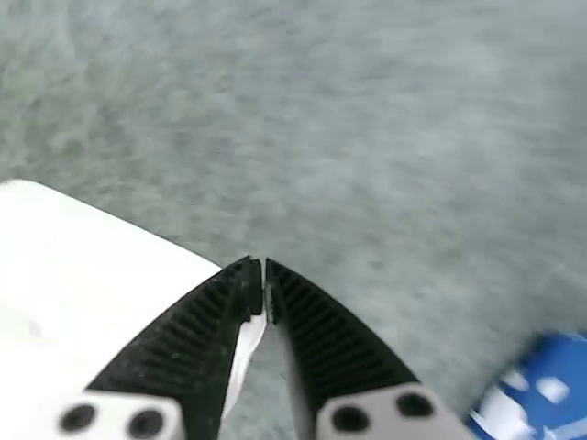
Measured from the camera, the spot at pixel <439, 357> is 203 millimeters away.
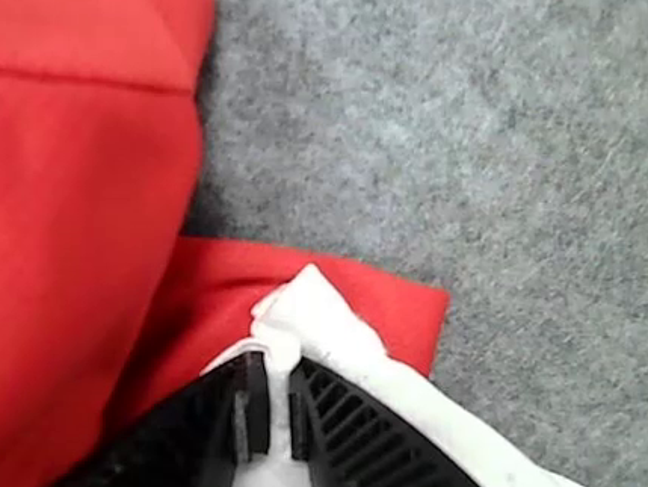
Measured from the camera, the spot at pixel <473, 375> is 122 millimeters away.
